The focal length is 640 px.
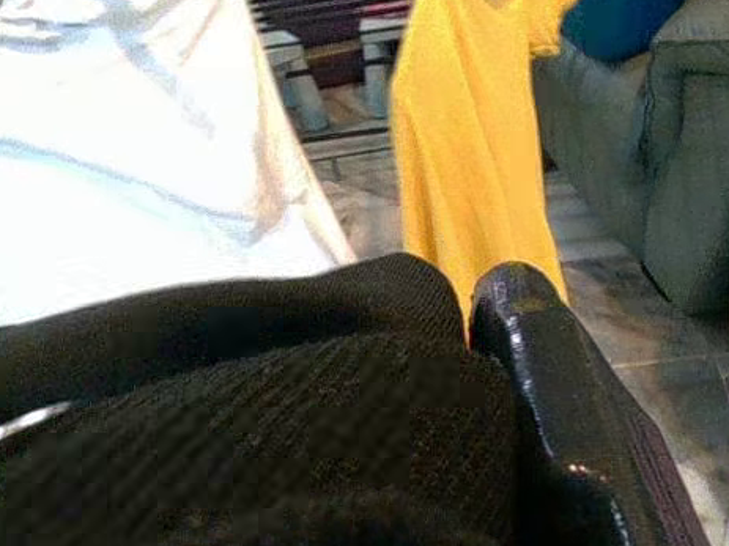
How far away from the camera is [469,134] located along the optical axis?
24.00 inches

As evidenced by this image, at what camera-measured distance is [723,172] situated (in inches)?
33.22

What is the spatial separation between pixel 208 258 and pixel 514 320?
742 millimetres

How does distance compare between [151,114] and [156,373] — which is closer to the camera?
[156,373]

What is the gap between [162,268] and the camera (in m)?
0.757

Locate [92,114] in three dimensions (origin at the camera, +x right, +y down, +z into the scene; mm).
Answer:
(-276, -162, 671)

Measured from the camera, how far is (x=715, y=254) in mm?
921

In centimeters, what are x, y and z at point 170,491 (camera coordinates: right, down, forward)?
(-2.2, 2.6, 7.6)

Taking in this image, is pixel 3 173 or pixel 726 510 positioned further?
pixel 726 510

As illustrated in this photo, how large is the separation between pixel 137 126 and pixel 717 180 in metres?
0.756

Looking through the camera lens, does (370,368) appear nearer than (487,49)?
Yes

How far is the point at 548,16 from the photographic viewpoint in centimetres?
72.7

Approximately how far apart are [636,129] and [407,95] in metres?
0.600

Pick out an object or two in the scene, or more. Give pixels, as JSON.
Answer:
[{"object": "knit fabric", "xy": [221, 425]}]

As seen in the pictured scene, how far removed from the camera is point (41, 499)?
0.074 m

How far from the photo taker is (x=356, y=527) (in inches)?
2.79

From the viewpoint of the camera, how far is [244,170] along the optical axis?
79.0 cm

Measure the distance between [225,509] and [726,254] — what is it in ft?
3.259
